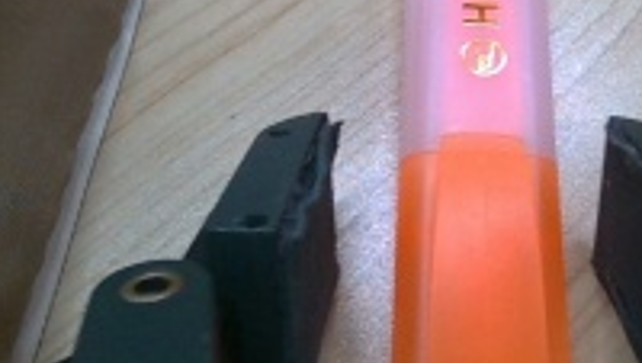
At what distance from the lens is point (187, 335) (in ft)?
0.221

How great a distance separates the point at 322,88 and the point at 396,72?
0.014 meters

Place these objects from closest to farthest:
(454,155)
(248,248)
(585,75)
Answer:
(248,248) → (454,155) → (585,75)

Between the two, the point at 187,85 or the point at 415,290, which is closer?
the point at 415,290

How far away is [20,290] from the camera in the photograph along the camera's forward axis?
10.6cm

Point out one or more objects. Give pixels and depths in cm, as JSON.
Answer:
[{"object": "orange highlighter", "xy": [476, 104], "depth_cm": 10.4}]

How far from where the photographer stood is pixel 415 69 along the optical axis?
113 mm

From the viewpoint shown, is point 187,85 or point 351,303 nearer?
point 351,303

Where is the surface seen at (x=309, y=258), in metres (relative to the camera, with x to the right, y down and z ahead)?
(-0.001, 0.009, 0.084)

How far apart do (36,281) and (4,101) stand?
0.087ft

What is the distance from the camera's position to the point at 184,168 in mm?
120

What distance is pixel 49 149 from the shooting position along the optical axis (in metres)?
0.114

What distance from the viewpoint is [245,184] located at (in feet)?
0.276

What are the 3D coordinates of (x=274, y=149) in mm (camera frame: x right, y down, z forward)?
(-6, -4, 92)

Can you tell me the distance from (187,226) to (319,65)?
0.037 meters

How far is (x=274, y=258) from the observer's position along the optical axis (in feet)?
0.246

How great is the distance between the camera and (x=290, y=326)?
7.8 cm

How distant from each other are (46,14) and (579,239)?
3.58 inches
